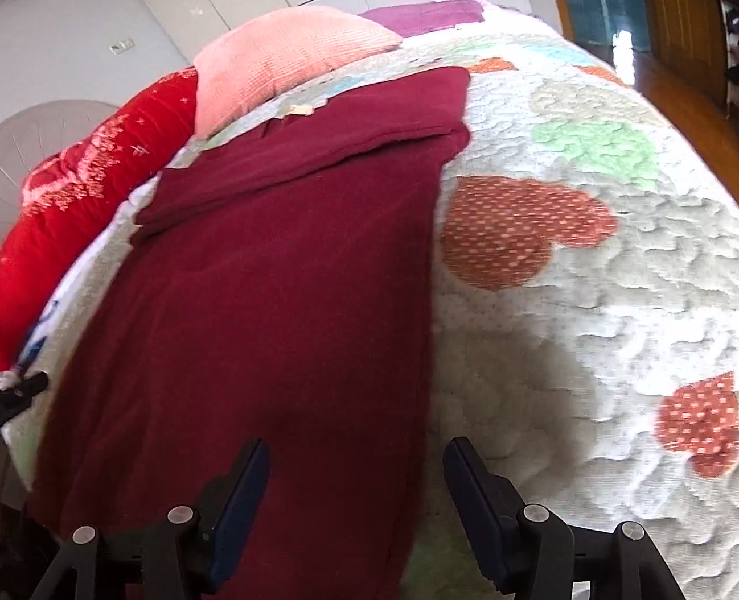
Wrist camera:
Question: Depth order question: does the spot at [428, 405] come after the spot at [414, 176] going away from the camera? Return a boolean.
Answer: False

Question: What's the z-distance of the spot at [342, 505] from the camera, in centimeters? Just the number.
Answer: 10.9

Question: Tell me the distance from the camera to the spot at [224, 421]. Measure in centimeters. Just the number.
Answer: 14.5

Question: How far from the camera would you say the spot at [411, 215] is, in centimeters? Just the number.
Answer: 18.7

